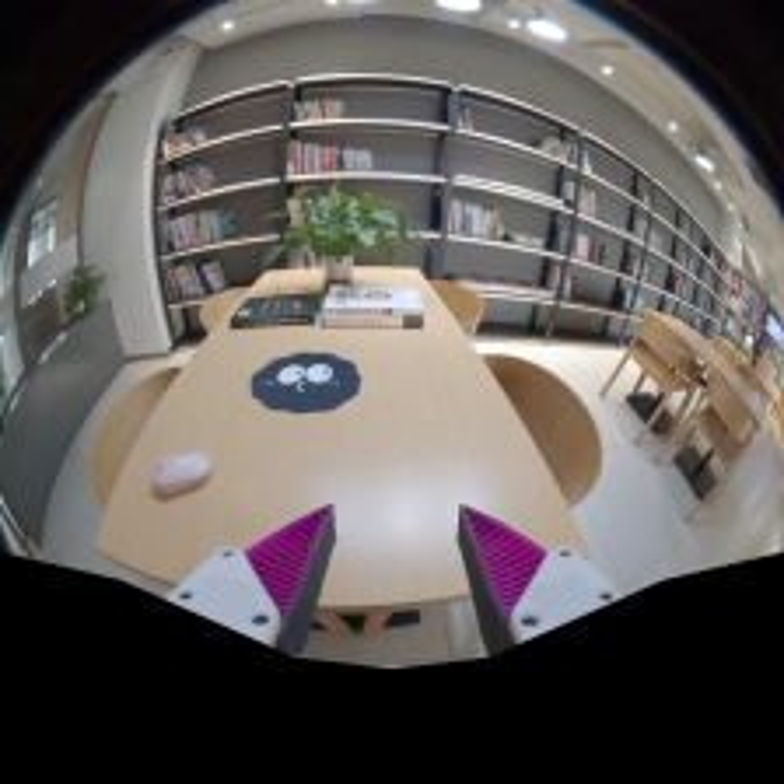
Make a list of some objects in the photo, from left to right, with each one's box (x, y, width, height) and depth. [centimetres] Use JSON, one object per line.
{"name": "pink computer mouse", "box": [150, 452, 60, 42], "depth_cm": 34.1}
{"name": "wooden chair", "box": [200, 287, 48, 45], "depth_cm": 110.9}
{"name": "book", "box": [231, 294, 87, 35], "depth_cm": 80.1}
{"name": "black mouse pad", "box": [252, 354, 108, 59], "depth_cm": 57.3}
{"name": "book", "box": [322, 284, 102, 34], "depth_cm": 79.6}
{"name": "wooden chair", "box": [430, 280, 56, 56], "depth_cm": 116.5}
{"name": "wooden chair", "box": [483, 354, 119, 154], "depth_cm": 64.2}

